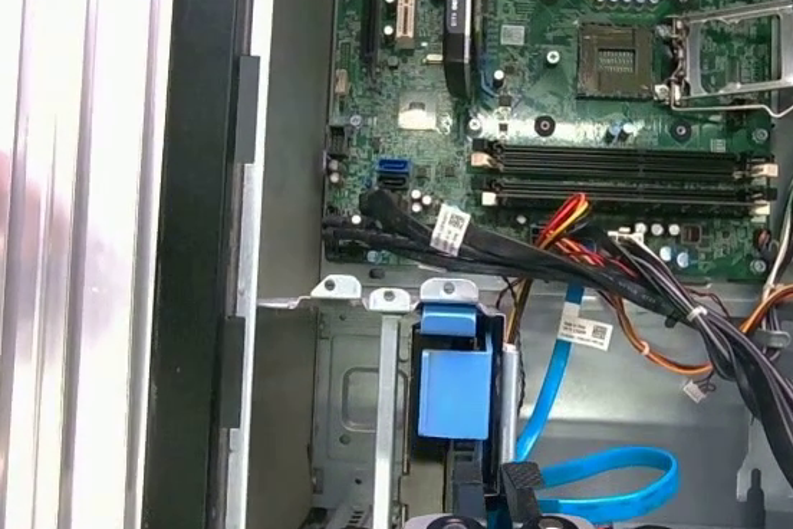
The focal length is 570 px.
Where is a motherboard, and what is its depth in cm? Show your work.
Position in the image: (512, 51)
Opposite edges: (332, 88), (767, 99)
Size in the image = √((767 − 332)² + (99 − 88)²) = 435 px
Actual size ≈ 23.3 cm
Depth = focal length × actual size ÷ size in the image = 570 × 23.3 ÷ 435 = 30.5 cm
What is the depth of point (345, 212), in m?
0.314
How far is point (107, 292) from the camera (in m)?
0.336
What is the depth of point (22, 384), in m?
0.335
